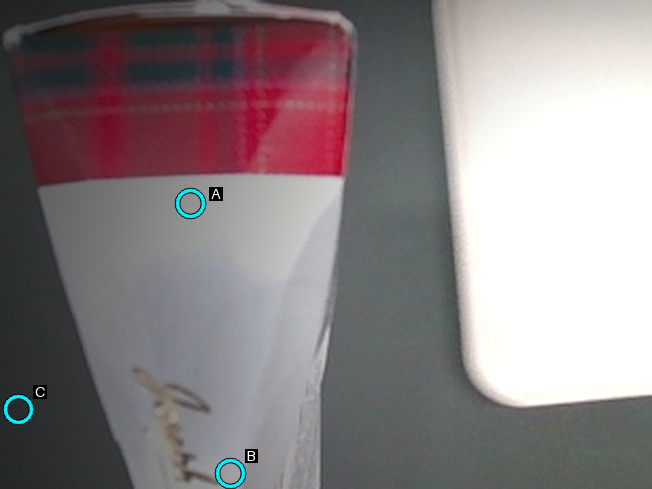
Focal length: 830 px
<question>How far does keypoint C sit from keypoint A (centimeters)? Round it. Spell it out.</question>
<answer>forty-four centimetres</answer>
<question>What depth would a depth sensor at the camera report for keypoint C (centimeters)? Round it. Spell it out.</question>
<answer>fifty-one centimetres</answer>
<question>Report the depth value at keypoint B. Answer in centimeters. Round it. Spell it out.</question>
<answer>twelve centimetres</answer>
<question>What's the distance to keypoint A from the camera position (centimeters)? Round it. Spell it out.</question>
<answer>twelve centimetres</answer>
